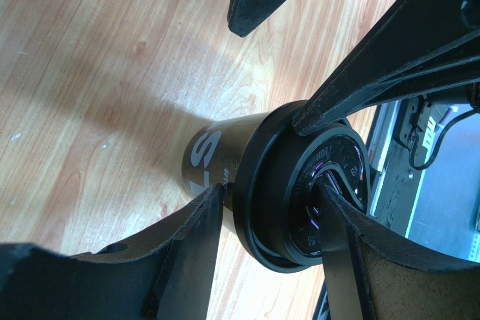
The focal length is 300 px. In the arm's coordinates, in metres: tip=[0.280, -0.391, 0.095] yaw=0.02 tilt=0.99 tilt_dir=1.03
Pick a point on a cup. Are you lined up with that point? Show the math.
Cup: pixel (204, 150)
Going straight down, the gripper lands at: (269, 194)
Offset right in the image ≈ -0.013 m
Offset up in the image ≈ 0.019 m
Image right, in the arm's axes = (cos(yaw), sin(yaw)) = (cos(0.02), sin(0.02)) = (1.000, 0.020)
Image up, in the arm's axes = (-sin(yaw), cos(yaw)) = (-0.020, 1.000)
Move = offset right * image right + offset up * image up = -0.013 * (1.000, 0.020) + 0.019 * (-0.020, 1.000) = (-0.013, 0.019) m
New position = tip + move = (0.280, -0.391) + (-0.013, 0.019) = (0.267, -0.372) m
Length of the move = sqrt((-0.013)^2 + 0.019^2) = 0.023 m
Lined up (within 0.02 m)? 0.023 >= 0.02, so no
